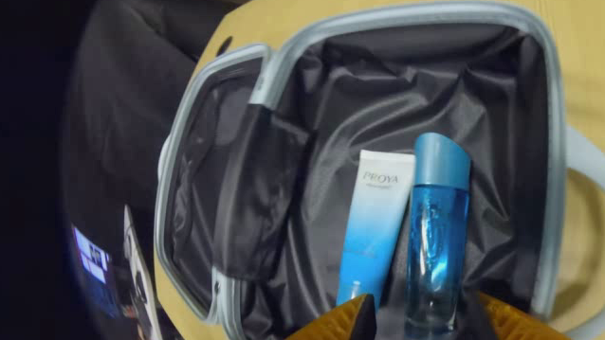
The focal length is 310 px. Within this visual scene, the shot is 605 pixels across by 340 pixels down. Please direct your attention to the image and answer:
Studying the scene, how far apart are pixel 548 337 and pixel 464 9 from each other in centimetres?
24.2

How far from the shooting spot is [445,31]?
20.3cm

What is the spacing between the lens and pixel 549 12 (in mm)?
226

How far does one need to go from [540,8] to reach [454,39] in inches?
6.92

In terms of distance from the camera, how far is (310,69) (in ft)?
0.979

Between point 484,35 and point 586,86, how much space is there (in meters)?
0.132

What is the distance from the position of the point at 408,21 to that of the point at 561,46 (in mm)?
171

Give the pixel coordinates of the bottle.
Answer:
(436, 236)

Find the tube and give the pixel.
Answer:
(376, 226)

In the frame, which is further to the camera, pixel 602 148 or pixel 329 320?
pixel 602 148

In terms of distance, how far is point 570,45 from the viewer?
20.7cm

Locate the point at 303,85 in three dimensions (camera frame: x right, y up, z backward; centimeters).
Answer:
(-0.3, 9.4, -30.3)

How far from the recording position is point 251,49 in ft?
1.174

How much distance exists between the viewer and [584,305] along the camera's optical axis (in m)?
0.155

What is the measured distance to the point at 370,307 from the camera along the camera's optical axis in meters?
0.132

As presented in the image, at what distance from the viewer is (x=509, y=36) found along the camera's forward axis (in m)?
0.168

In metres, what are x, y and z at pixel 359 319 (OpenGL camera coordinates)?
(0.020, -0.070, -0.115)

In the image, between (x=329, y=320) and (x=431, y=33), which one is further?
(x=431, y=33)

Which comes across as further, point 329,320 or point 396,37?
point 396,37
